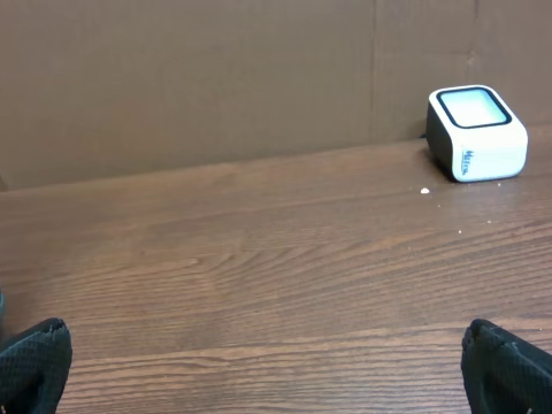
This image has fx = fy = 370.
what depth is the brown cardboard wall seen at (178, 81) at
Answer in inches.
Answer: 22.8 in.
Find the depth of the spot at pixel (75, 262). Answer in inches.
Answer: 16.7 in.
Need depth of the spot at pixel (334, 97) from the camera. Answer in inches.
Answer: 23.4 in.
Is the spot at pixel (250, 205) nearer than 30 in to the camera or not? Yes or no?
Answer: Yes.
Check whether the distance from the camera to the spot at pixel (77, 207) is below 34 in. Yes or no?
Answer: Yes.
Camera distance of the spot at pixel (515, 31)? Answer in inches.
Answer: 21.8 in.
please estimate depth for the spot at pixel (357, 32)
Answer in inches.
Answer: 21.6 in.
